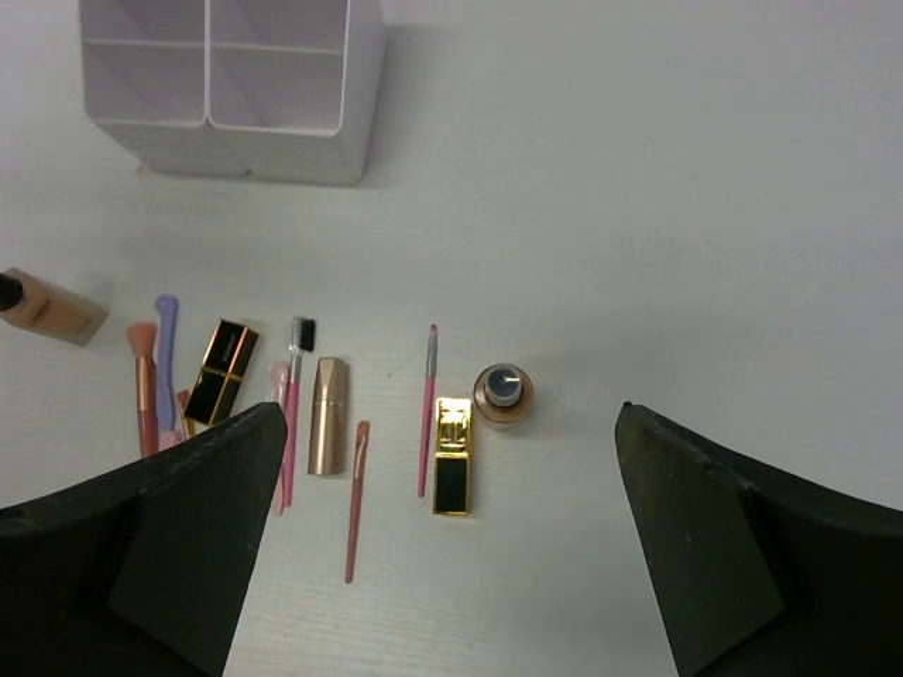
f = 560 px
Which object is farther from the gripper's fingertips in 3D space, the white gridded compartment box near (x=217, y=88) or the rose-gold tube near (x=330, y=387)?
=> The white gridded compartment box.
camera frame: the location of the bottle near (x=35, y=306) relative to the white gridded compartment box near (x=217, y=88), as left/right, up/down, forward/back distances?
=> Left 11.7 cm, then down 14.9 cm, then back 1.0 cm.
